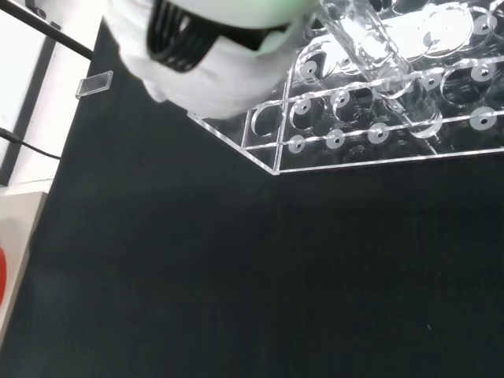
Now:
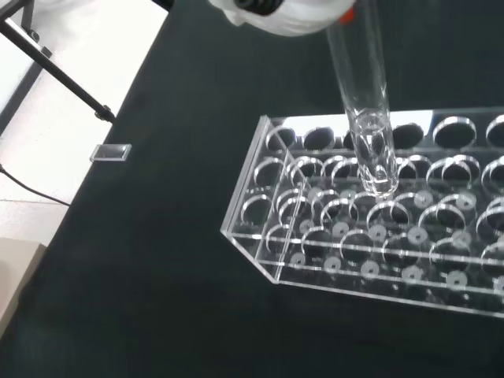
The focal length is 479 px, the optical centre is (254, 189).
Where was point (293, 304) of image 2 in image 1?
[297, 192]
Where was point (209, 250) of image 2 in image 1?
[202, 158]
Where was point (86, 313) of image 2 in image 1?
[92, 249]
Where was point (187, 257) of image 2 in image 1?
[181, 170]
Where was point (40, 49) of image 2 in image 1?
[48, 23]
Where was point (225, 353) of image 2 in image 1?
[233, 259]
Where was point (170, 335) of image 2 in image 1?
[175, 253]
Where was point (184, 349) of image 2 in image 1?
[191, 263]
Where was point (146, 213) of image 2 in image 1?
[135, 136]
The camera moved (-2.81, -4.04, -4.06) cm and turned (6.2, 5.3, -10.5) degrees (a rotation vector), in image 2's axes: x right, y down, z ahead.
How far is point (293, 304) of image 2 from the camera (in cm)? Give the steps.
In image 1: (297, 192)
Lens distortion: small
Corrected for the turn = (297, 192) rotated by (-6.2, -5.3, 10.5) degrees = (247, 247)
Parallax in y = 247 - 304 = -57 px
Pixels from centre = 247 - 189 = 58 px
Depth = (focal length · move down - pixels from centre · move ahead) / parallax = (479 · (-4.04) - 58 · (-4.06)) / (-57) = (-1935.16 - (-235.48)) / (-57) = -1699.68 / (-57) = 29.8 cm
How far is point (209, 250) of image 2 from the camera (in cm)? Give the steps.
In image 1: (202, 158)
Lens distortion: small
Corrected for the turn = (202, 158) rotated by (-6.2, -5.3, 10.5) degrees = (159, 196)
Parallax in y = 196 - 250 = -54 px
Pixels from centre = 196 - 189 = 7 px
Depth = (focal length · move down - pixels from centre · move ahead) / parallax = (479 · (-4.04) - 7 · (-4.06)) / (-54) = (-1935.16 - (-28.42)) / (-54) = -1906.74 / (-54) = 35.3 cm
